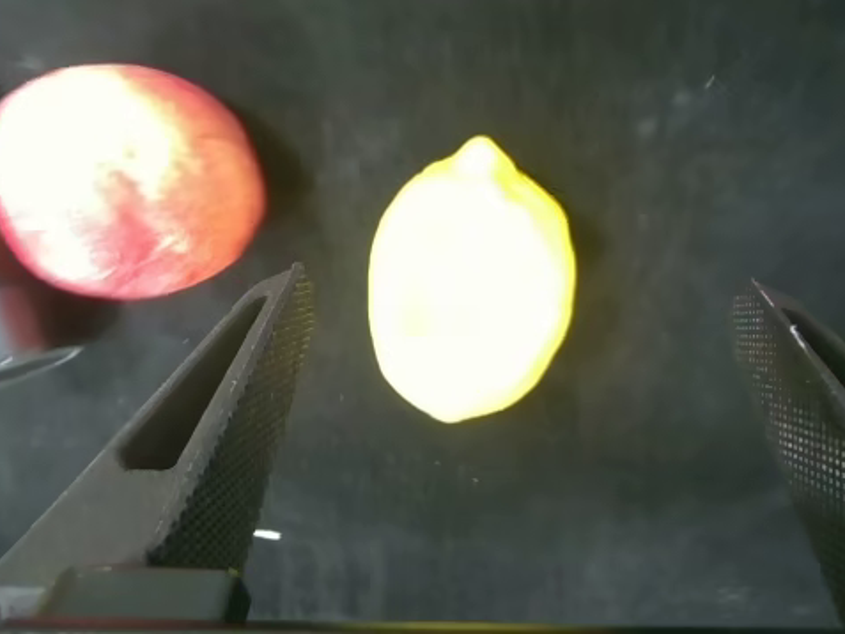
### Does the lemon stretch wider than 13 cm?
no

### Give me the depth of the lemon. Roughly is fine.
15 cm

